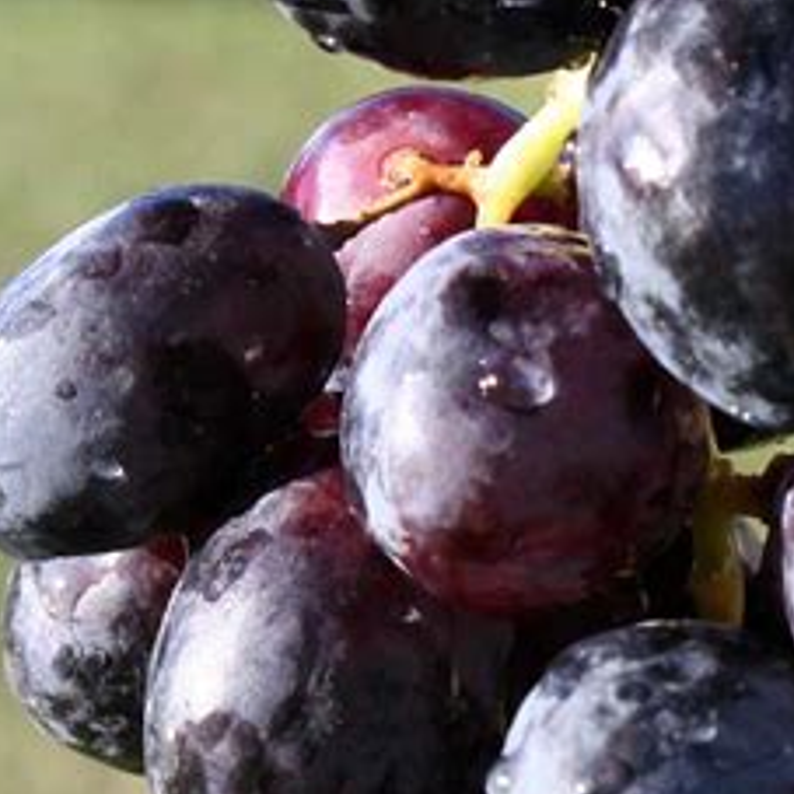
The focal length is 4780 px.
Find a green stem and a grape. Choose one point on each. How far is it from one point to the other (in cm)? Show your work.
Green stem: pixel (533, 148), depth ≈ 29.9 cm
Grape: pixel (778, 176), depth ≈ 27.1 cm
Gap in the image plane ≈ 1.6 cm
Depth gap = 29.9 − 27.1 = 2.8 cm
Straight-line distance = √(gap in the image plane² + depth gap²) = √(1.6² + 2.8²) = 3.2 cm
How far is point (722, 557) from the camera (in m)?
0.297
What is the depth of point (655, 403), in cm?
28.7
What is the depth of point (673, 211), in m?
0.272
